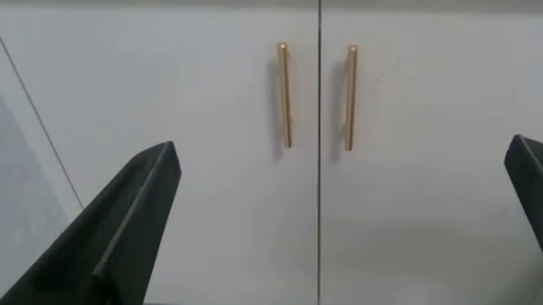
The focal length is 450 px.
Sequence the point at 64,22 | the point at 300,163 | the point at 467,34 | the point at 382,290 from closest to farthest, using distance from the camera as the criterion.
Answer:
the point at 467,34, the point at 64,22, the point at 300,163, the point at 382,290

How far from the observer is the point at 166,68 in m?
0.56

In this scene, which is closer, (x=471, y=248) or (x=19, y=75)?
(x=19, y=75)

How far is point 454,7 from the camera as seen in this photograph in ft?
1.48

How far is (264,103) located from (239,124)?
0.05 metres

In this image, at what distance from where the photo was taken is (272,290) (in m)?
0.83

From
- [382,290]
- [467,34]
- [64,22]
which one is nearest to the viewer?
[467,34]

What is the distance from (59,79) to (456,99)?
50.3 cm

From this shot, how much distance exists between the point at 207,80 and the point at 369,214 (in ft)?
1.04

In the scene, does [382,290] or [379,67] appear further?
[382,290]

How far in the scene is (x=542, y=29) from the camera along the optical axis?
45.0 centimetres

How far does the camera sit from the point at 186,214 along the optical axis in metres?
0.72

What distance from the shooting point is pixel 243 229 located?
0.73 meters

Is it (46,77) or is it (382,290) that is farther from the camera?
(382,290)

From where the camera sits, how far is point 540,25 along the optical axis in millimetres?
447

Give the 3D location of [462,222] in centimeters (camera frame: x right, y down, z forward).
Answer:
(29.6, 10.9, 65.2)

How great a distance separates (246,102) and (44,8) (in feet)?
0.83

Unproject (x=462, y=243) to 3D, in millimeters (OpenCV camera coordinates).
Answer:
(309, 147, 680)

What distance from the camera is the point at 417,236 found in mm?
686

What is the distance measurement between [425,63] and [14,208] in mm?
596

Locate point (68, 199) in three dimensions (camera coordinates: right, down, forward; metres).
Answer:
(-0.329, 0.078, 0.741)

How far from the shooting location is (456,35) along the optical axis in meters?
0.47

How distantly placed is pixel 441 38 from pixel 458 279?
464mm
